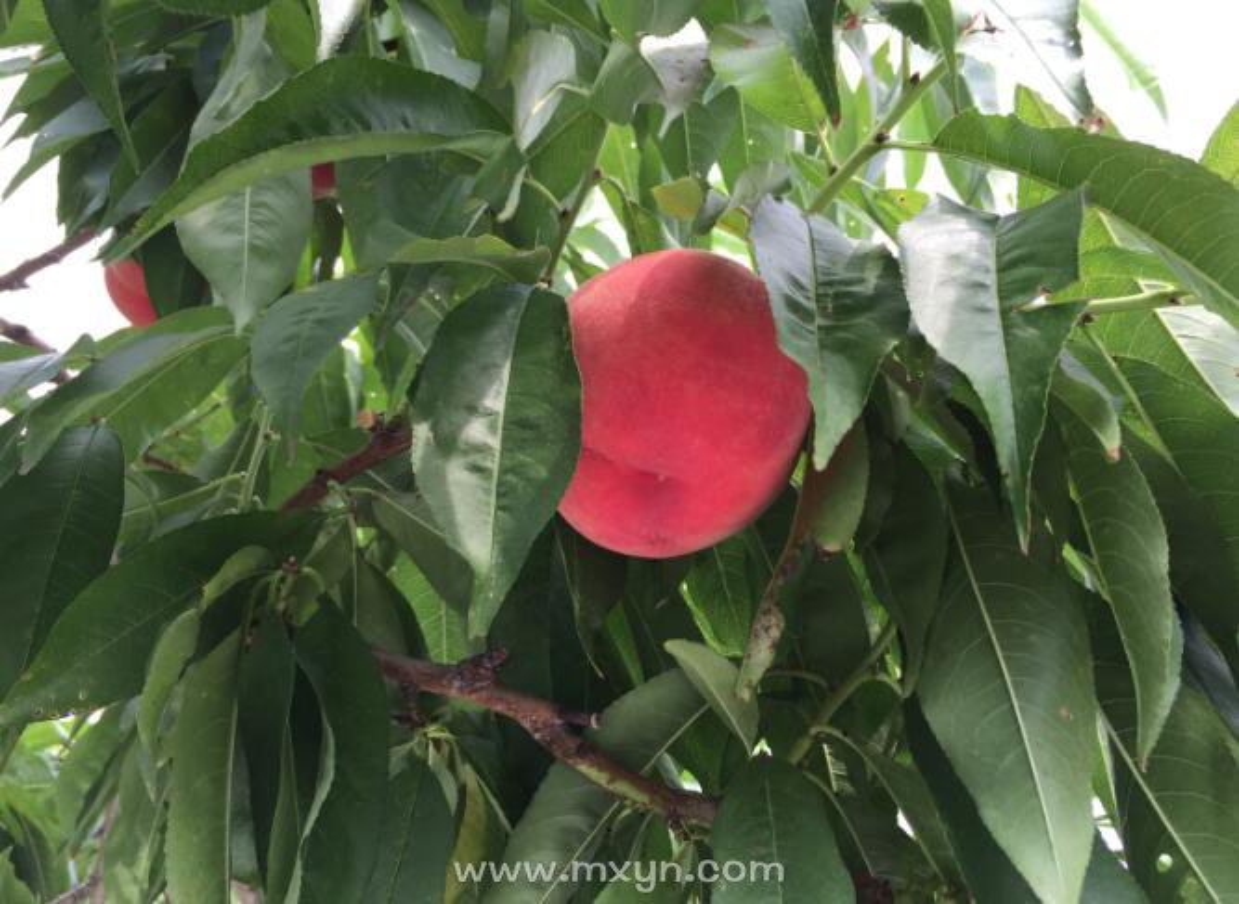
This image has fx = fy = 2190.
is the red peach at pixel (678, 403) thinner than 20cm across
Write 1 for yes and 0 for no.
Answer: 1
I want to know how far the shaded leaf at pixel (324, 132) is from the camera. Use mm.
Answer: 533mm
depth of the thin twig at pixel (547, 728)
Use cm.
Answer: 60.6cm
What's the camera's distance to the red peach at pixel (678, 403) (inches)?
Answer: 21.7in
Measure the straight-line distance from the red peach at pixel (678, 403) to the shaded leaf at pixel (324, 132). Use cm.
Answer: 11.1cm
